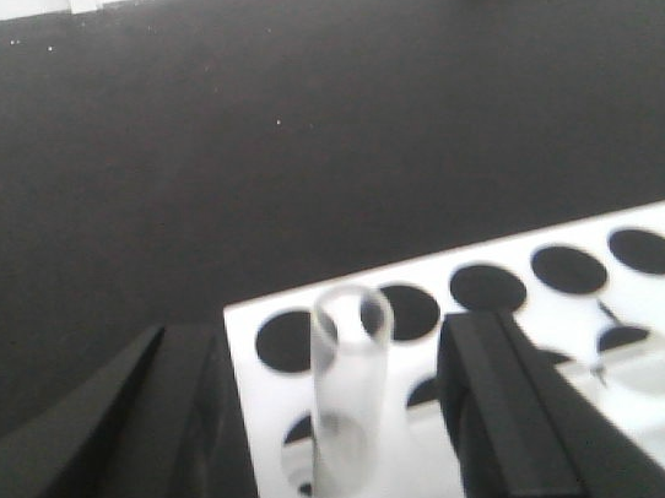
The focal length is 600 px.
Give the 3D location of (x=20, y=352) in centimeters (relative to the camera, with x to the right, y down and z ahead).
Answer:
(-15.2, 5.0, 30.1)

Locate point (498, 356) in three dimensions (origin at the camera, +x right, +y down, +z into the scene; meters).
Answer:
(0.026, 0.017, 0.096)

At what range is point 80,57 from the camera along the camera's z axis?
0.537 meters

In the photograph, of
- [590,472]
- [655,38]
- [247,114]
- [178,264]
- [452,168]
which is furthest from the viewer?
[655,38]

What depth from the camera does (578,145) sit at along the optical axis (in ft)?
1.359

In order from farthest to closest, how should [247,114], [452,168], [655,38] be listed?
[655,38]
[247,114]
[452,168]

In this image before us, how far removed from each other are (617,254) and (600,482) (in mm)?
154

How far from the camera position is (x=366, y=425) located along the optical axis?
13.7 cm

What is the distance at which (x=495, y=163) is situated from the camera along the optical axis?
40.3 cm

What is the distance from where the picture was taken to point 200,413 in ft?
0.312

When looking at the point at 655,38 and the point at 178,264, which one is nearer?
the point at 178,264

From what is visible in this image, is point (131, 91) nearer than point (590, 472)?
No

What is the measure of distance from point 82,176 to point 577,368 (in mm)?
342

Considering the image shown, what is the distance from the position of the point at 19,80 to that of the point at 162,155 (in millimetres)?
187

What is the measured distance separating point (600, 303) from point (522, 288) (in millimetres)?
23

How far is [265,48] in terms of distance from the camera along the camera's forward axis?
541mm

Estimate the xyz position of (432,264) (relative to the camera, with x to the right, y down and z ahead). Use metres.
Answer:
(0.034, 0.005, 0.206)

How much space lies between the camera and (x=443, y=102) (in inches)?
18.18

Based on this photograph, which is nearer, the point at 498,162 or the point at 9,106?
the point at 498,162

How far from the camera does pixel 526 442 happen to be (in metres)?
0.079

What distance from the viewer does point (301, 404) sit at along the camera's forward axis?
171 millimetres

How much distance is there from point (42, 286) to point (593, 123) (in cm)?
37.5

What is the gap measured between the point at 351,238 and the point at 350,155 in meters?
0.085
